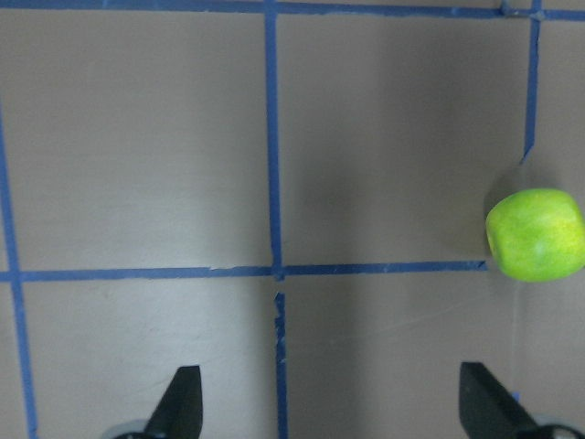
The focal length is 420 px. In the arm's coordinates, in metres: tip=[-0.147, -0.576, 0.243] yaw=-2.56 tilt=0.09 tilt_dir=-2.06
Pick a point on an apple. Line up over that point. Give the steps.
Apple: pixel (535, 228)
Where the gripper would land: (291, 264)
Offset right in the image ≈ 0.211 m
Offset up in the image ≈ 0.031 m
Image right, in the arm's axes = (cos(yaw), sin(yaw)) = (cos(-2.56), sin(-2.56)) = (-0.836, -0.549)
Image up, in the arm's axes = (-sin(yaw), cos(yaw)) = (0.549, -0.836)
Move = offset right · image right + offset up · image up = 0.211 · (-0.836, -0.549) + 0.031 · (0.549, -0.836) = (-0.159, -0.142) m
Goal = tip + move = (-0.147, -0.576) + (-0.159, -0.142) = (-0.306, -0.718) m
Length of the move = √((-0.159)² + (-0.142)²) = 0.213 m
Lined up already (within 0.02 m)? 0.213 ≥ 0.02, so no
